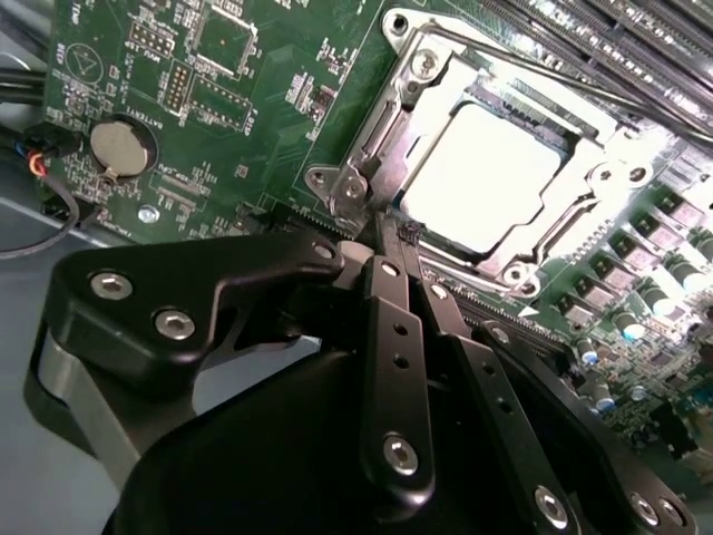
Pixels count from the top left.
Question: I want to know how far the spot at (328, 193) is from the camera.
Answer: The spot at (328, 193) sits about 16.1 cm away.

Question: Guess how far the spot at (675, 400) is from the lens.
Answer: Somewhere near 20.6 cm.

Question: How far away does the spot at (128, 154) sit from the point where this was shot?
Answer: I'd estimate 15.3 cm.

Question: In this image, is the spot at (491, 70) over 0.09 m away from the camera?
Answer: yep

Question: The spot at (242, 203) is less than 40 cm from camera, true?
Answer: yep

